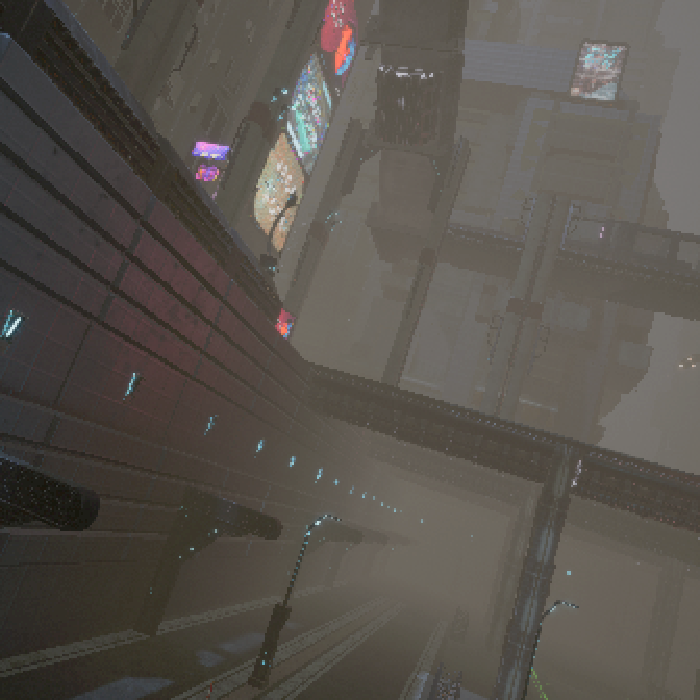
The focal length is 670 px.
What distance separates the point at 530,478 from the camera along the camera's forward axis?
32422 mm

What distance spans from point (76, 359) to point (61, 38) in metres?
7.33

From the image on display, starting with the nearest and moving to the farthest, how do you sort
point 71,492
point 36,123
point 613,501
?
point 71,492 < point 36,123 < point 613,501

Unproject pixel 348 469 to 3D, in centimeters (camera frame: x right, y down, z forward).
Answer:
(-21, 855, 4924)

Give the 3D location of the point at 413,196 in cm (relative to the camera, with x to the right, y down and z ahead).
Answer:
(445, -1109, 4752)

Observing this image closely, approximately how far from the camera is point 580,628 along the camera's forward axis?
8282 cm

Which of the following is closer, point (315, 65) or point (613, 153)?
point (315, 65)

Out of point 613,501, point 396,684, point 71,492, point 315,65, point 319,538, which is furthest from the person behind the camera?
point 315,65

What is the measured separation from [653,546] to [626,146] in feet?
114

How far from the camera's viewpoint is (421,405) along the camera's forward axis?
33.2 m

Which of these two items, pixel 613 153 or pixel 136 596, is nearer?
pixel 136 596

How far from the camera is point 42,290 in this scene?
14.1 meters

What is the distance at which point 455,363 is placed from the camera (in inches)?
2325

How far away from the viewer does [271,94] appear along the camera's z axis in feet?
102

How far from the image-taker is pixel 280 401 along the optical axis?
30.7 meters

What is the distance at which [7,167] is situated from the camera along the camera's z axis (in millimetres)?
12012

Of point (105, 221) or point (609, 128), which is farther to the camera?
point (609, 128)

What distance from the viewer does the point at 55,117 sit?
12.8 metres

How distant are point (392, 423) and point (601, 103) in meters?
46.2

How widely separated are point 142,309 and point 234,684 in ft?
39.4

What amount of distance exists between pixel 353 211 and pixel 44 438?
66.2 meters

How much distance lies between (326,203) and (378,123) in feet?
19.7

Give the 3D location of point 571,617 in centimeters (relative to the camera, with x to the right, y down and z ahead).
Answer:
(2586, 3124, 8306)
